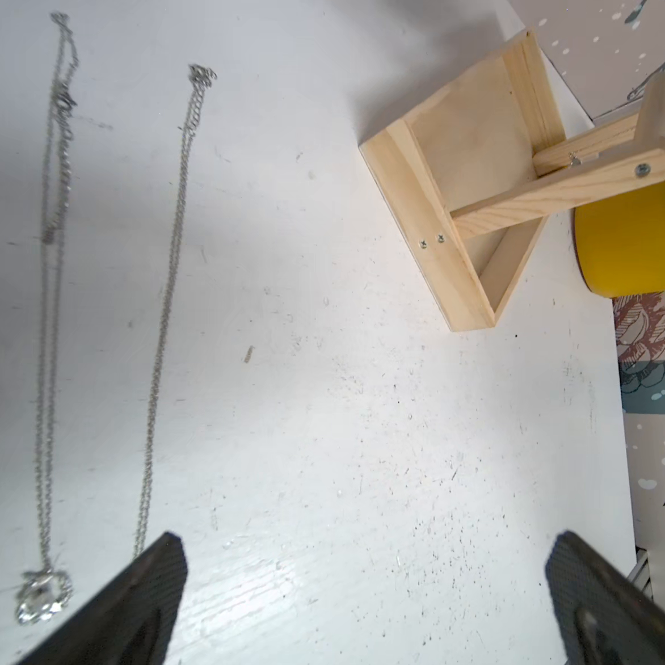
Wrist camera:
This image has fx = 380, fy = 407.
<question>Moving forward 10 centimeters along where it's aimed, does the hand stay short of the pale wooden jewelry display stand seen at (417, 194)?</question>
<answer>Yes.</answer>
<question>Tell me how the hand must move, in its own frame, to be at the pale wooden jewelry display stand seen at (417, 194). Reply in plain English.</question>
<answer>The fingertips will meet the pale wooden jewelry display stand seen at (417, 194) after a gripper-frame move of 3.5 centimeters to the right, 5.0 centimeters up and 20.1 centimeters forward.</answer>
